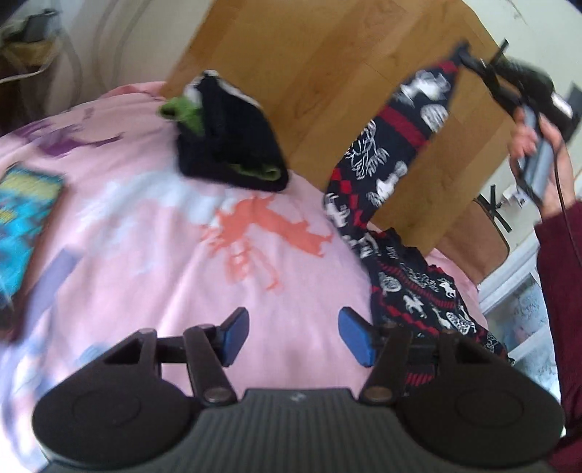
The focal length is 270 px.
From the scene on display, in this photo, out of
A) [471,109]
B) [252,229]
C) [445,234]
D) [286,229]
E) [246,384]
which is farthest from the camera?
[445,234]

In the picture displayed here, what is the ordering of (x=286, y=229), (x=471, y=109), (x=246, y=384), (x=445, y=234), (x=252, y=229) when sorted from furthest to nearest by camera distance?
(x=445, y=234), (x=471, y=109), (x=286, y=229), (x=252, y=229), (x=246, y=384)

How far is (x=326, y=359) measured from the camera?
243mm

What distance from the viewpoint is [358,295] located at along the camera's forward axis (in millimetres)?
354

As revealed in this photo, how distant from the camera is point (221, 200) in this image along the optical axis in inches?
12.47

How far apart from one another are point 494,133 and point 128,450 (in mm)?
748

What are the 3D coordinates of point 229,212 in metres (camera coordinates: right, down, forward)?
(-0.081, -0.042, 0.310)

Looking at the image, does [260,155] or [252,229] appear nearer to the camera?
[252,229]

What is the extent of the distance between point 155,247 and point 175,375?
11.3cm

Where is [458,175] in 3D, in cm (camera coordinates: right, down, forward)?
(38.9, -17.7, 55.6)

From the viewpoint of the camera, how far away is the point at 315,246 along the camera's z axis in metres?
0.374

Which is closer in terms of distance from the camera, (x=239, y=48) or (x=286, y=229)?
(x=286, y=229)

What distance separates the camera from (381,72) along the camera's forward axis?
43.3 centimetres

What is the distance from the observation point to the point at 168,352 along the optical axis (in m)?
0.083

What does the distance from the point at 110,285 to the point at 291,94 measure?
464 mm

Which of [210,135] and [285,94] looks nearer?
[210,135]

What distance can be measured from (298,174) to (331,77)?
221 millimetres

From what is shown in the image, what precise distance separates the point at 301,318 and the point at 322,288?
6.4 centimetres

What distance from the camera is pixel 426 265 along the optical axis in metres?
0.585

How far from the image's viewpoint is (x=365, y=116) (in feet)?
1.607

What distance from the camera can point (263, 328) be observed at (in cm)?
22.7

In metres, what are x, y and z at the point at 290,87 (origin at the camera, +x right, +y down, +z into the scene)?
(-0.015, -0.311, 0.458)

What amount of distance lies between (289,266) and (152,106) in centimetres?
36.9
